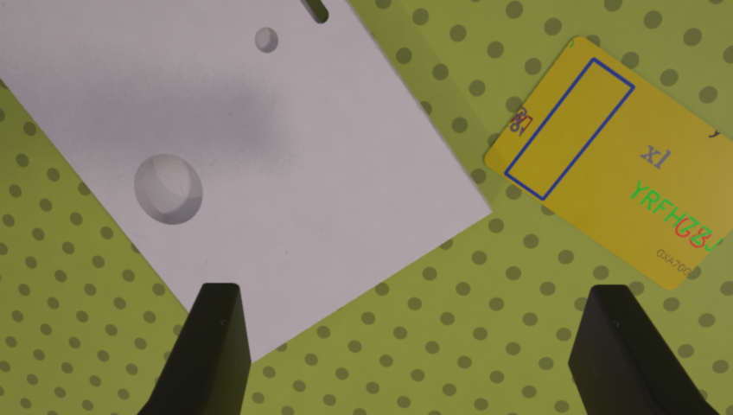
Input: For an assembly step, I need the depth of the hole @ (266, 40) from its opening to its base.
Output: 0.004 m.
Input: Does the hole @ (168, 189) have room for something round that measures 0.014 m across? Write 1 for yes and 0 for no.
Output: 1
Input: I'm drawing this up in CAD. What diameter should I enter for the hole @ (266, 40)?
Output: 0.009 m.
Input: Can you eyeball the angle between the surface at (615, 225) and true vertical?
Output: 90°.
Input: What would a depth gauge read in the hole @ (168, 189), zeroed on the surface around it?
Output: 0.008 m.
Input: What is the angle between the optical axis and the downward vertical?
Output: 17°.
